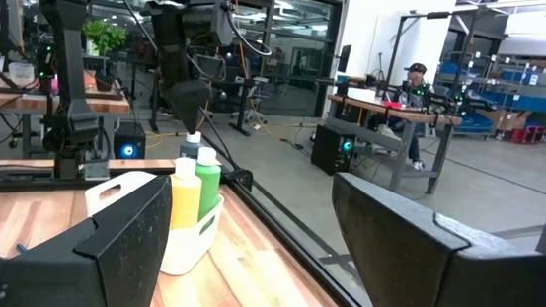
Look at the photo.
Q: Approach-axis distance from fingertips to the yellow bottle, please.
A: 0.292 m more.
Q: From the wrist camera, does the yellow bottle show up left or right of the gripper?
A: That's left.
